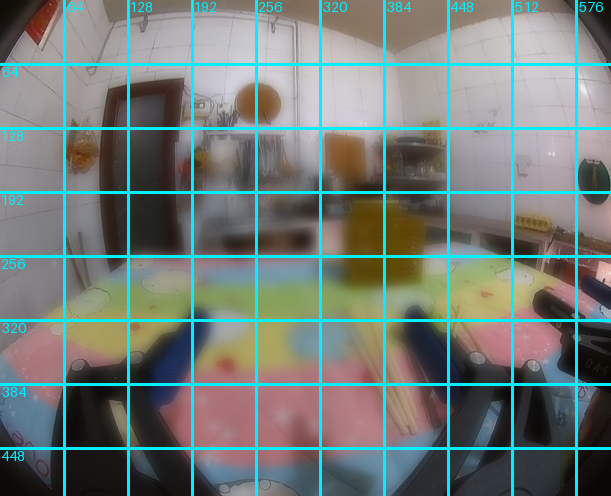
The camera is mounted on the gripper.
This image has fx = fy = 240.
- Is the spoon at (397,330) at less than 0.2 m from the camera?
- No
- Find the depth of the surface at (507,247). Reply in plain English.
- Roughly 1.31 m from the viewpoint.
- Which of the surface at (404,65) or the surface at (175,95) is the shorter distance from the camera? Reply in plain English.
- The surface at (175,95), it seems.
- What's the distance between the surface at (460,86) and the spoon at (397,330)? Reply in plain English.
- approx 2.45 m
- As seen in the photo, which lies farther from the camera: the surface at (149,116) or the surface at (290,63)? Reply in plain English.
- The surface at (290,63) is the farther one.
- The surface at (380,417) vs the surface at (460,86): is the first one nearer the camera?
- Yes
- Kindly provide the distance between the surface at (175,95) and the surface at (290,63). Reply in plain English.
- About 1.02 m.
